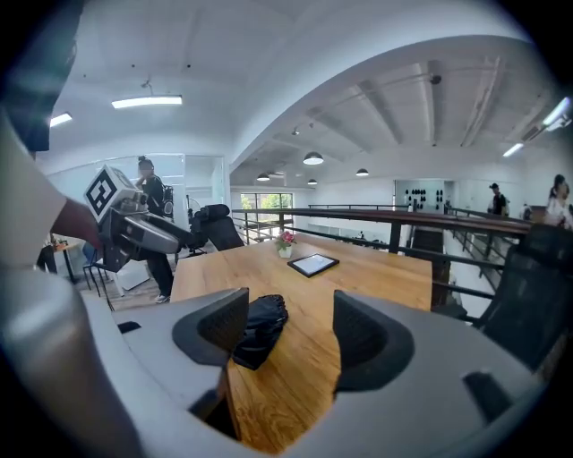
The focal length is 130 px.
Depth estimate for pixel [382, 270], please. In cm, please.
50.5 centimeters

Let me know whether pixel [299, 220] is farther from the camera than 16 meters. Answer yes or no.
no

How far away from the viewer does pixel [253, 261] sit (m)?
0.673 meters

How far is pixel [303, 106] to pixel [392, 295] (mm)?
1718 millimeters

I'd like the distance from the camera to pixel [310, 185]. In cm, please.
666.5 centimeters

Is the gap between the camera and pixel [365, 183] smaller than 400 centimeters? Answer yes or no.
no

